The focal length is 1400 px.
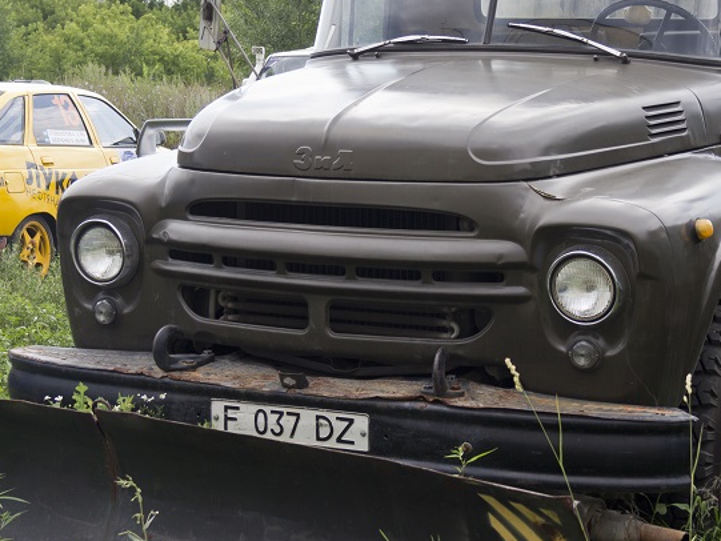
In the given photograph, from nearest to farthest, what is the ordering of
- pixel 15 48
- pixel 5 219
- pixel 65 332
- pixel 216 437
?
pixel 216 437 < pixel 65 332 < pixel 5 219 < pixel 15 48

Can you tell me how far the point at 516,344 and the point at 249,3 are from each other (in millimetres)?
21315

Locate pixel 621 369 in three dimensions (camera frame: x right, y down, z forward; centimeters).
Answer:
(72, 27, 386)

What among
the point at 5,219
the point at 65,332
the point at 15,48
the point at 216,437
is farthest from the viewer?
the point at 15,48

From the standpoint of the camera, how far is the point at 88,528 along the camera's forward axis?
13.3 ft

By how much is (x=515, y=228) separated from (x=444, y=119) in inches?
18.1

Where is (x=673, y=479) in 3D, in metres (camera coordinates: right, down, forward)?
(0.84, 0.56, 3.77)

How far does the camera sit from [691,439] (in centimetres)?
380

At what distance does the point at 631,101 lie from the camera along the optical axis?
4.47 metres

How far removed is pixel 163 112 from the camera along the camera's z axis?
25885 millimetres

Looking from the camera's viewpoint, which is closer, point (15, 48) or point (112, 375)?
point (112, 375)

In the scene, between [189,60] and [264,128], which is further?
[189,60]

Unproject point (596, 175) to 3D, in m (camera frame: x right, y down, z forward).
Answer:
(0.71, -0.29, 4.21)

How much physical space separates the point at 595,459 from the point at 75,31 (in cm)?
5052

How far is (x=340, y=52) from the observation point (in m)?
5.46

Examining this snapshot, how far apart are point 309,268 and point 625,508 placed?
45.5 inches

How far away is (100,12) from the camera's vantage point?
186ft

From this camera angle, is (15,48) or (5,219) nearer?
(5,219)

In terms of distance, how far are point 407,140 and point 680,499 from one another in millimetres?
1289

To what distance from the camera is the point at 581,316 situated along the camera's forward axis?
12.7 ft

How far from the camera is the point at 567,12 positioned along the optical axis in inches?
202

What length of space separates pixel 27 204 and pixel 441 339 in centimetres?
675

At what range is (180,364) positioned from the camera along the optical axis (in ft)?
14.2
